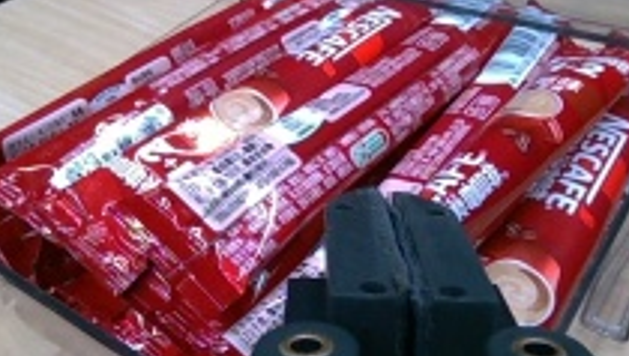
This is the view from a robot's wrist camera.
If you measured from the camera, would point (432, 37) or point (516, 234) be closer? point (516, 234)
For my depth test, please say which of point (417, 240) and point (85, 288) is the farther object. point (85, 288)
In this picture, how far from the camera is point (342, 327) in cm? 7.8
